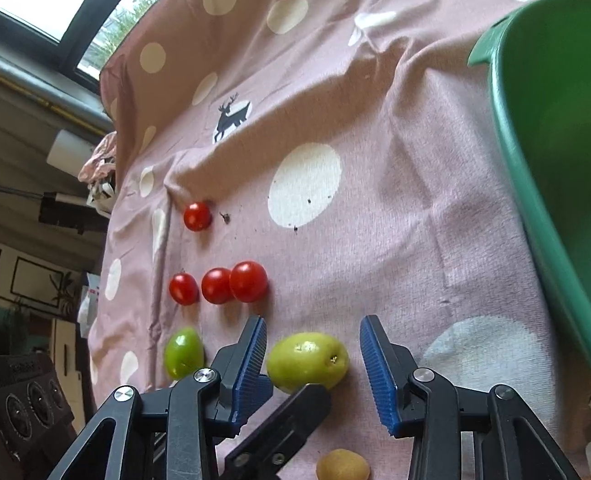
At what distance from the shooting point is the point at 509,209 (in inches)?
3.48

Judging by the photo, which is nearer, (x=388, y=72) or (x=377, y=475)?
(x=377, y=475)

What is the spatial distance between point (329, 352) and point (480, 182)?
0.103 meters

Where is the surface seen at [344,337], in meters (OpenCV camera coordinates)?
(0.027, 0.054, 0.148)

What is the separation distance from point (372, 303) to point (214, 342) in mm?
138

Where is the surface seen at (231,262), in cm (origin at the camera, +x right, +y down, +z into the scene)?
(-5.4, 1.9, 23.3)

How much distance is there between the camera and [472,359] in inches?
3.50

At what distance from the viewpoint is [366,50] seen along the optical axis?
0.172 meters

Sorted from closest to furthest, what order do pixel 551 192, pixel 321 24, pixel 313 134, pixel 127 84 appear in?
pixel 551 192, pixel 313 134, pixel 321 24, pixel 127 84

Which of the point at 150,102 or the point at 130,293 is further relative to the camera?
the point at 150,102

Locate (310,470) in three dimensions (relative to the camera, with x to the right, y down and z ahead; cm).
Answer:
(0.6, 13.5, 12.4)

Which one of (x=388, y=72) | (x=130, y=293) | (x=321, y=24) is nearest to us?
(x=388, y=72)

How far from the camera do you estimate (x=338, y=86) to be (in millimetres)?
190

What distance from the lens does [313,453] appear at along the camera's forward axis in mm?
131

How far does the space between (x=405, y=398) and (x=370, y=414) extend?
0.070 meters

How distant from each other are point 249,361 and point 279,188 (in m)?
0.161

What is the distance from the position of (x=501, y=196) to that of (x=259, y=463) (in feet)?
0.453

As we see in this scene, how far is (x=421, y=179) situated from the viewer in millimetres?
137

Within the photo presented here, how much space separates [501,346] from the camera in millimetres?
79

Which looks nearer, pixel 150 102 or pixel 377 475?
pixel 377 475

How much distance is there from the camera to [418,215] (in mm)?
138

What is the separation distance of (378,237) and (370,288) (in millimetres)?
29

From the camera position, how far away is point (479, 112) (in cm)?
11.7
